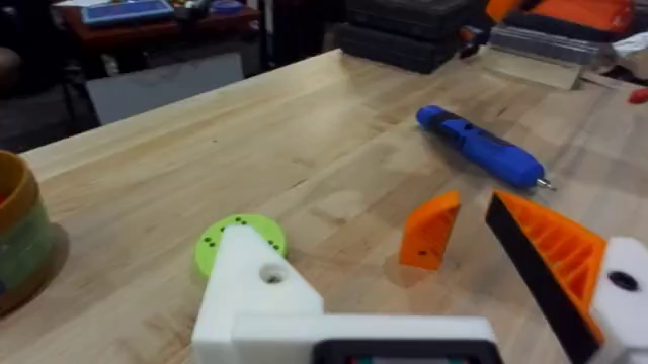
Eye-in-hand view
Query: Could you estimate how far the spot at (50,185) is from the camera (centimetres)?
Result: About 46 cm.
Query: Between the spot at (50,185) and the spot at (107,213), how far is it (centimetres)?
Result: About 11 cm.
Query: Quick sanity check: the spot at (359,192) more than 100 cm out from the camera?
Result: No.
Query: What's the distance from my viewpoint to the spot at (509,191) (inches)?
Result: About 19 in.
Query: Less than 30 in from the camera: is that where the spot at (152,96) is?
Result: No.
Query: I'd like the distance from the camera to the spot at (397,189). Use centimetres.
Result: About 47 cm.
